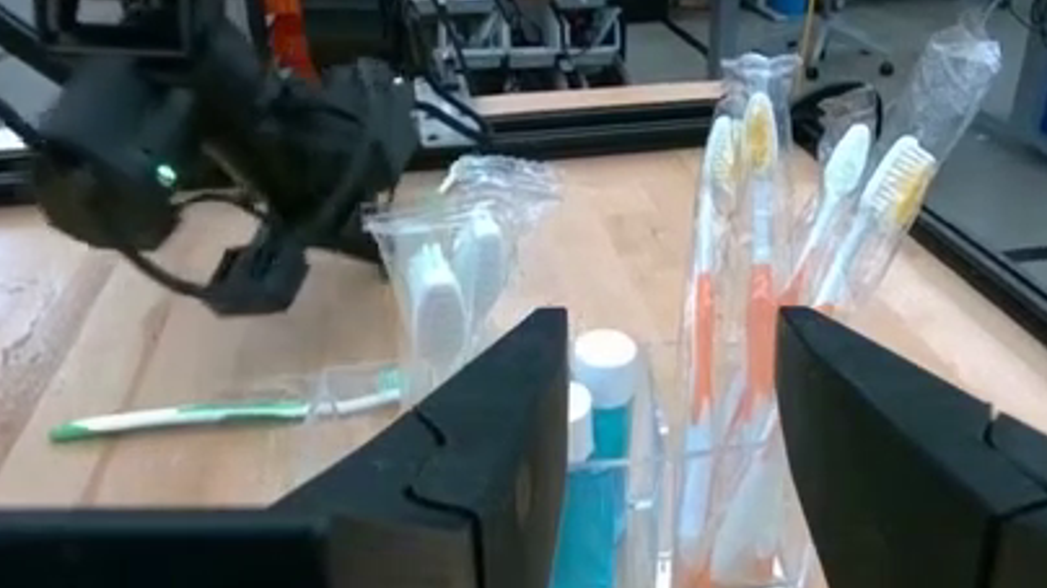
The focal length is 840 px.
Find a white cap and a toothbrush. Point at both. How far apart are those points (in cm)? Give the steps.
White cap: at (605, 350), depth ~ 30.5 cm
Toothbrush: at (716, 192), depth ~ 34.1 cm
Difference in the image plane ~ 7.3 cm
Depth difference = 34.1 - 30.5 = 3.6 cm
Distance = sqrt(difference in the image plane**2 + depth difference**2) = sqrt(7.3**2 + 3.6**2) = 8.1 cm
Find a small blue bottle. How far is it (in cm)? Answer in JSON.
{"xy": [581, 565], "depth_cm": 30.0}
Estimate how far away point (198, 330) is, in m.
0.480
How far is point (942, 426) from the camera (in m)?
0.072
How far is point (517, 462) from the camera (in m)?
0.069
